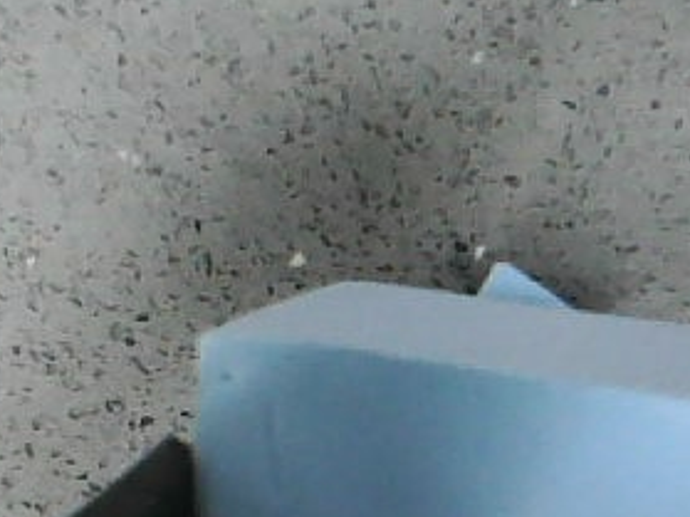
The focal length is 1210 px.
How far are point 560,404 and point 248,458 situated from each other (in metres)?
0.028

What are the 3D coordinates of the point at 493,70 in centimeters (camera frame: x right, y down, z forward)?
(3.1, -4.0, 25.6)

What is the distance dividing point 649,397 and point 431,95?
6.40 inches

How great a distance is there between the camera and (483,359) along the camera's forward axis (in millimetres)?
109

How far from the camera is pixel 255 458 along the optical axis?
110 mm

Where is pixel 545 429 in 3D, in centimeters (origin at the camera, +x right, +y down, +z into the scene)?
(1.7, 1.5, 10.4)

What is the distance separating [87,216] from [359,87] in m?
0.063

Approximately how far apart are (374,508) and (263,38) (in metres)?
0.172

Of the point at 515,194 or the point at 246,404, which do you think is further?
the point at 515,194

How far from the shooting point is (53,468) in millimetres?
263

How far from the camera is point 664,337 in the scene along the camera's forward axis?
134 millimetres

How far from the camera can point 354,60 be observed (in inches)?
10.28

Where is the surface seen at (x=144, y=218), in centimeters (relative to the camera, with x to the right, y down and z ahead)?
(-4.2, -0.8, 26.5)

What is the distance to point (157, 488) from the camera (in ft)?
0.355

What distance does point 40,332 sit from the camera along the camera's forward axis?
266 mm

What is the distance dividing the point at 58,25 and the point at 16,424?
0.277ft

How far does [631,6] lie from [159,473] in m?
0.177

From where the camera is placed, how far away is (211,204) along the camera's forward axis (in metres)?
0.263

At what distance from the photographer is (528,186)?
25.3cm
